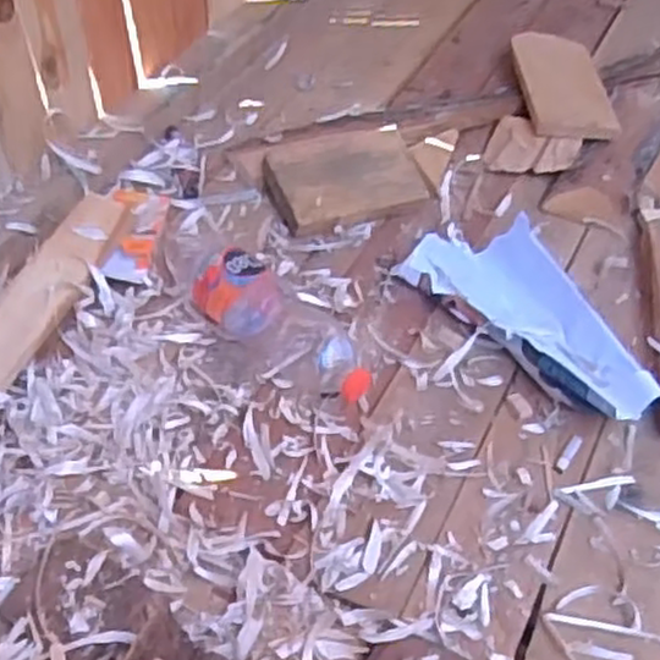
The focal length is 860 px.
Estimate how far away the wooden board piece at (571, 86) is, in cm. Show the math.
Opposite edges: (545, 33), (580, 140)
True size ≈ 13.4 cm
Apparent size = √((580 - 545)² + (140 - 33)²) = 113 px
Depth = focal length × true size / apparent size = 860 × 13.4 / 113 = 102.0 cm
